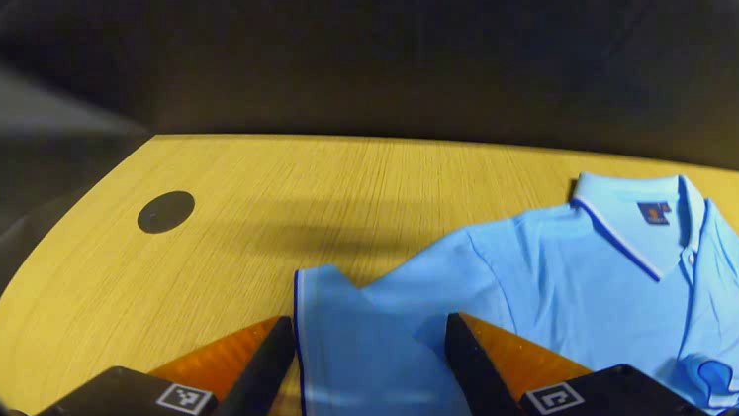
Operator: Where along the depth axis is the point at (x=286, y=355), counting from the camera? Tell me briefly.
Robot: Its depth is about 4.9 inches.
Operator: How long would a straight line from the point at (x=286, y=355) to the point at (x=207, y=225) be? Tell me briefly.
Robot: It comes to 4.5 inches.
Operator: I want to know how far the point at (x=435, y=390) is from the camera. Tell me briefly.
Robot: Somewhere near 4.6 inches.
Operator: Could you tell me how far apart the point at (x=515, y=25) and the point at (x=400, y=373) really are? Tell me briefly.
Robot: My estimate is 8.9 inches.
